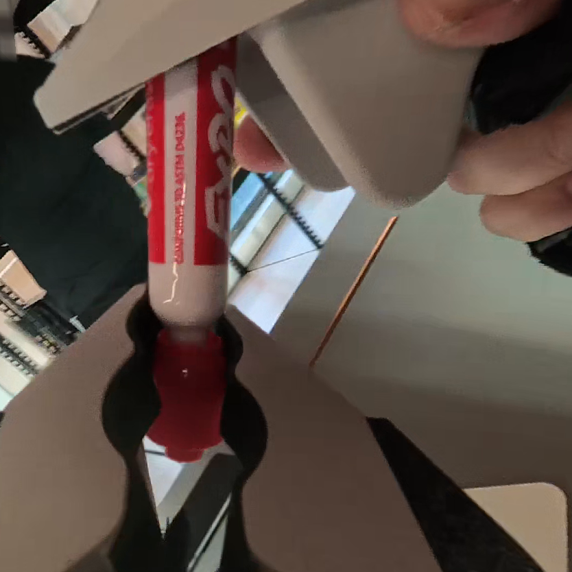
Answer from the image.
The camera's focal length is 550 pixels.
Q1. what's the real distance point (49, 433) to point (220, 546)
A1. Approximately 70.2 cm.

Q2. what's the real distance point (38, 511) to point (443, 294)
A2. Approximately 80.2 cm.

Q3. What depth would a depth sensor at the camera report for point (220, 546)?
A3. Approximately 69.9 cm.

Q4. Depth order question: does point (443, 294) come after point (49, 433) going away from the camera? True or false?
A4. True.

